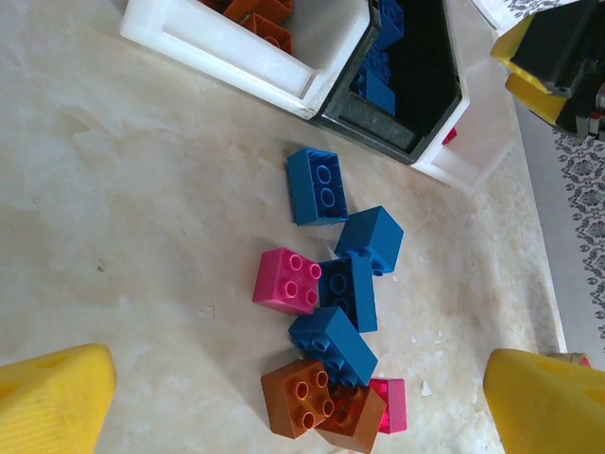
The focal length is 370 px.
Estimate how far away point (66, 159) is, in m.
0.165
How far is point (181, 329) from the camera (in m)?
0.184
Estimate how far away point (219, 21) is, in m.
0.184
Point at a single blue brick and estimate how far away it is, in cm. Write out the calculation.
Pixel: (317, 184)
Endpoints: (310, 148), (321, 224)
Apparent span = √((321 − 310)² + (224 − 148)²) = 77 px
True span ≈ 5.1 cm
Depth = focal length × true span / apparent span = 370 × 5.1 / 77 = 24.5 cm
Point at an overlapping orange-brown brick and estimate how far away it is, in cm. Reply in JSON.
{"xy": [301, 407], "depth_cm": 19.7}
